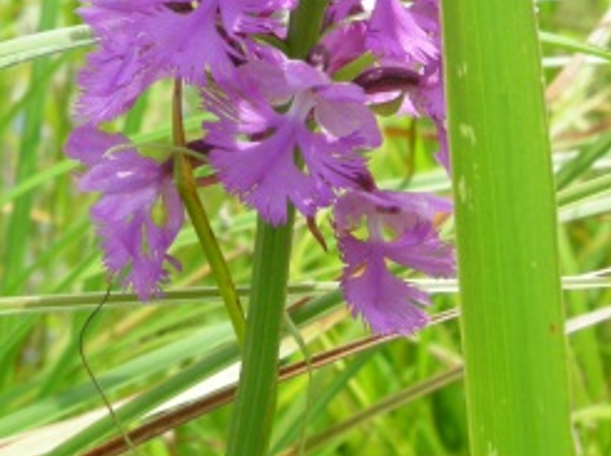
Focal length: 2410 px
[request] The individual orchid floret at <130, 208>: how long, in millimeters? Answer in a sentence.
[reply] The length of the individual orchid floret at <130, 208> is about 23 mm.
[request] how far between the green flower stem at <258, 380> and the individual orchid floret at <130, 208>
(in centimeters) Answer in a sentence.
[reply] Between the green flower stem at <258, 380> and the individual orchid floret at <130, 208>, the distance is 3.2 cm.
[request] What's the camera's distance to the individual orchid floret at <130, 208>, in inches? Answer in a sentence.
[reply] The z-distance from the camera to the individual orchid floret at <130, 208> is 12.1 in.
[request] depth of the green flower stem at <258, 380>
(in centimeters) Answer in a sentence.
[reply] From the viewpoint of this photo, the green flower stem at <258, 380> is 28.6 cm away.
